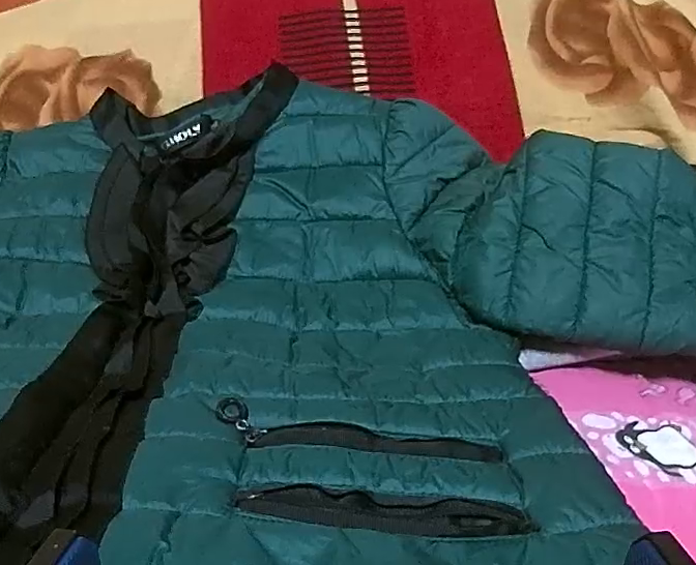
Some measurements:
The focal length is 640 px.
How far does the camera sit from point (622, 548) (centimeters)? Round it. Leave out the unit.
21

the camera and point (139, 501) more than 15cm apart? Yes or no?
yes

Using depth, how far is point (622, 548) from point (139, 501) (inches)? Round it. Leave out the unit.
7

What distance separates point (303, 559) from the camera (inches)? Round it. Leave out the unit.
8

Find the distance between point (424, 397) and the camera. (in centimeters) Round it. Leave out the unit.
31

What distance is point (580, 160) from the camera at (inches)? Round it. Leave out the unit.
17

